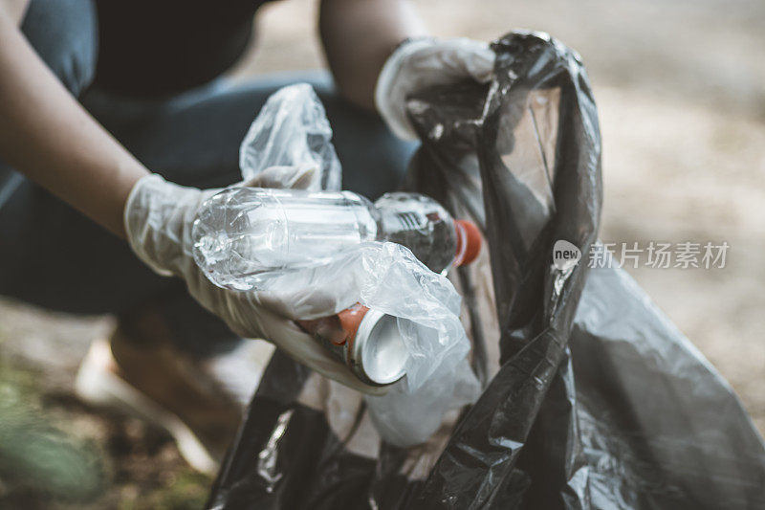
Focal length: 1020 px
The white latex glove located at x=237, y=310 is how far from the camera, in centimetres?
67.6 centimetres.

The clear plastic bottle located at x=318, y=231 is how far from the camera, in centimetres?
66.1 centimetres.

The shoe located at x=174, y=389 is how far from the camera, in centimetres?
103.0 centimetres.

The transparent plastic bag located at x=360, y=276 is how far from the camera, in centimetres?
61.3 centimetres.

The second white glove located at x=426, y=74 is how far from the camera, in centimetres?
79.5 centimetres.

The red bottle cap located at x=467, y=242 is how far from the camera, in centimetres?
68.5 centimetres.

